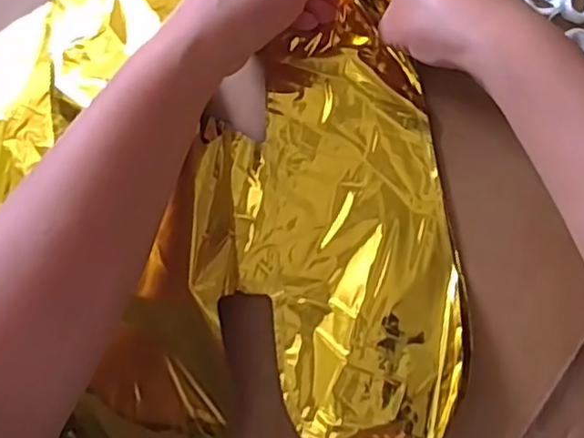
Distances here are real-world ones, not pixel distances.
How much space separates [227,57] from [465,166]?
0.162 m

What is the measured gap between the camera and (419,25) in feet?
1.018

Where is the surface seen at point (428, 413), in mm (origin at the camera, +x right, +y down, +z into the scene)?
(77, 102, 361)

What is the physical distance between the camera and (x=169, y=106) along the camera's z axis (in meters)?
0.331

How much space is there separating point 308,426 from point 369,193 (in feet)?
0.439

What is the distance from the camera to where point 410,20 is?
0.315 m

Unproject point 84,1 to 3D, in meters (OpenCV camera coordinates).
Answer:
(-0.142, -0.152, 0.432)

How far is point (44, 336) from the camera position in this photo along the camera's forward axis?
31.4 centimetres

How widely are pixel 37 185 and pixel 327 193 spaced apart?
163 mm

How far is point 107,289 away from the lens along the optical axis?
1.089ft

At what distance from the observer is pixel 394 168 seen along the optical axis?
1.274ft

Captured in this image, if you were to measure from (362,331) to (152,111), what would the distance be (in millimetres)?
173

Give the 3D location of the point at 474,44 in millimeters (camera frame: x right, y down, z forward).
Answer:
(89, -85, 286)

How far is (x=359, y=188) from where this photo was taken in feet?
1.291

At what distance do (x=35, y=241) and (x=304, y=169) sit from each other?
0.519ft

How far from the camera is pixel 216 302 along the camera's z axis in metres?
0.376

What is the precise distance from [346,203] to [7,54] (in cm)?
25.0

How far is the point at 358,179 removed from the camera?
1.293ft
